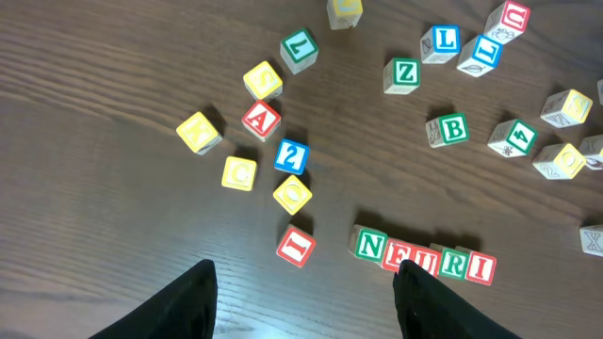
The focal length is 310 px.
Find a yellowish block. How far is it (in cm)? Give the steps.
Pixel: (262, 80)
Edges: (250, 93), (276, 74)
Apparent size = √((276 - 250)² + (93 - 74)²) = 32 px
Real size ≈ 3.3 cm
Depth = focal length × real size / apparent size = 310 × 3.3 / 32 = 32.0 cm
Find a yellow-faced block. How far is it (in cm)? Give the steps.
Pixel: (292, 194)
Edges: (281, 184), (303, 205)
Apparent size = √((303 - 281)² + (205 - 184)²) = 30 px
Real size ≈ 3.0 cm
Depth = focal length × real size / apparent size = 310 × 3.0 / 30 = 31.0 cm
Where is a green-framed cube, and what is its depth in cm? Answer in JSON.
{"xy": [298, 45], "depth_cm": 31.5}
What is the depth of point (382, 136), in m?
0.35
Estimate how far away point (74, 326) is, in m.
0.31
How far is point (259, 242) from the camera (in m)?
0.33
